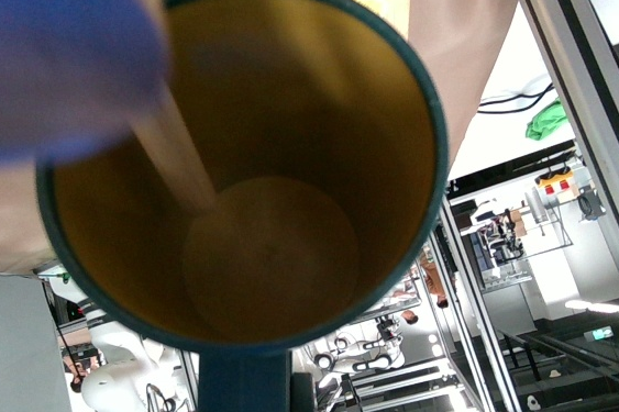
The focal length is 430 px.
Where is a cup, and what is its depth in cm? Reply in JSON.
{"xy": [309, 107], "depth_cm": 12.2}
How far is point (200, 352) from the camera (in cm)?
8.0
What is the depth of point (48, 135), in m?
0.087
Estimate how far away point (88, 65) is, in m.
0.085
